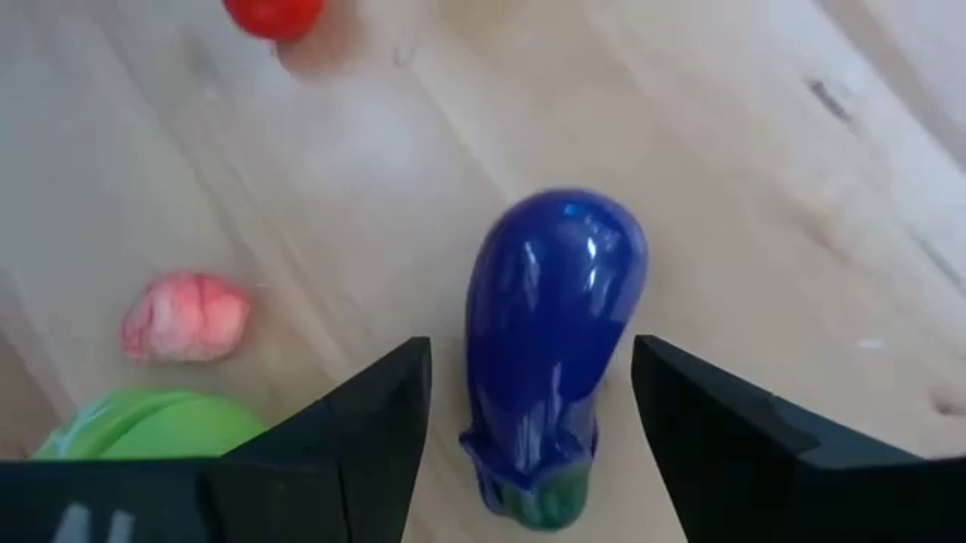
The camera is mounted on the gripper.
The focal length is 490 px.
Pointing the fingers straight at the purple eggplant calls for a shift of 0.001 m to the right and 0.013 m up.
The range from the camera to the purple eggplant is 0.091 m.
